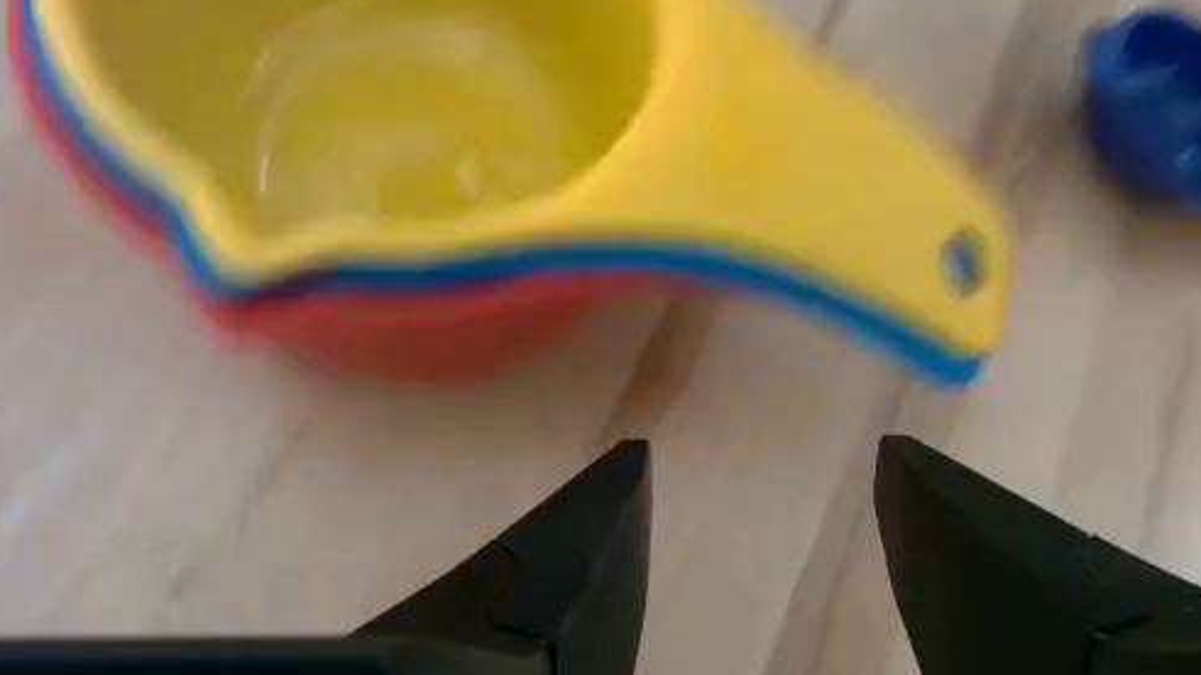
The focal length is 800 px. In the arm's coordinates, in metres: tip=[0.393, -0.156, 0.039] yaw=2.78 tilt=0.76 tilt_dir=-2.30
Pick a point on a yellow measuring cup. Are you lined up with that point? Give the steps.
Yellow measuring cup: at (441, 91)
Where the gripper would land if lowered straight down: (677, 522)
Offset right in the picture ≈ -0.050 m
Offset up in the picture ≈ 0.068 m
Picture right, in the arm's axes = (cos(yaw), sin(yaw)) = (cos(2.78), sin(2.78)) = (-0.935, 0.354)
Picture up, in the arm's axes = (-sin(yaw), cos(yaw)) = (-0.354, -0.935)
Move = offset right × picture right + offset up × picture up = -0.050 × (-0.935, 0.354) + 0.068 × (-0.354, -0.935) = (0.023, -0.081) m
New position = tip + move = (0.393, -0.156) + (0.023, -0.081) = (0.416, -0.237) m
Distance to move = √(0.023² + (-0.081)²) = 0.084 m
Lined up (within 0.02 m)? 0.084 ≥ 0.02, so no
